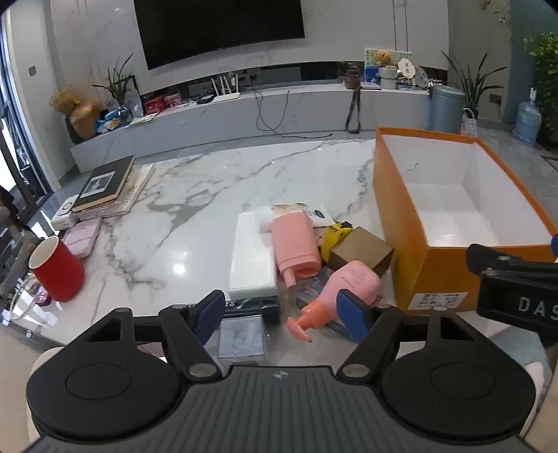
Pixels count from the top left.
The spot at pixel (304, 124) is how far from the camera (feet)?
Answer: Looks like 5.5 ft.
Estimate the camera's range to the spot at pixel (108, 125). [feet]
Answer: 5.6 ft or so.
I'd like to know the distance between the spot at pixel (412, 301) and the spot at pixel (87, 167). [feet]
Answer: 8.9 ft or so.
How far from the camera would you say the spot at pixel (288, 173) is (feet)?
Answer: Somewhere near 1.7 ft.
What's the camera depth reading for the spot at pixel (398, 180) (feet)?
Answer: About 0.9 ft from the camera.
